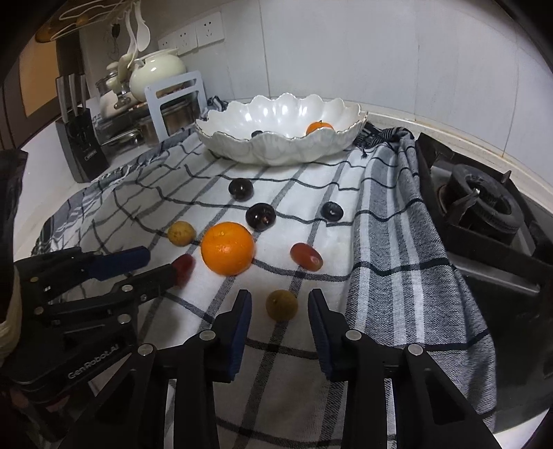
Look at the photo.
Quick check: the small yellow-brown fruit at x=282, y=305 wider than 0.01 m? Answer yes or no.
Yes
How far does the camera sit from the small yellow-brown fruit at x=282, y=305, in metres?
0.134
